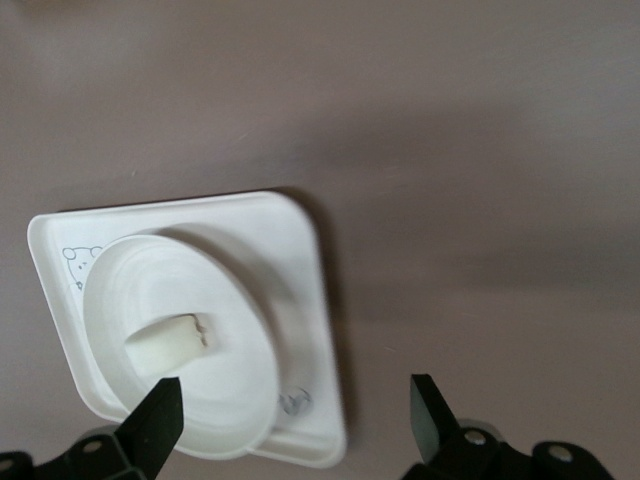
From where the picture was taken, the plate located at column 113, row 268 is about 0.357 metres away.
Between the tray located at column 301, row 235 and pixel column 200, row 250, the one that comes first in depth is the tray located at column 301, row 235.
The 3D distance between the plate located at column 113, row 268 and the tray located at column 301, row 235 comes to 0.203 metres.
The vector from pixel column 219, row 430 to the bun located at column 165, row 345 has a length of 0.097 metres.
